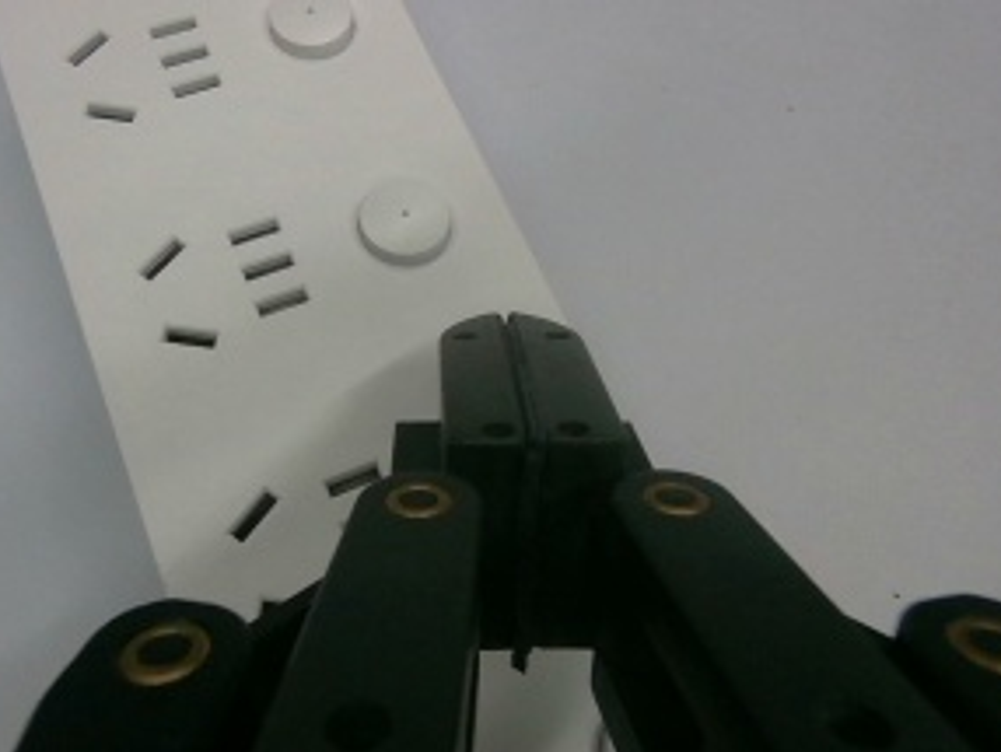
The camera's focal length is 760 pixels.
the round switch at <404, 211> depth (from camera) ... 12cm
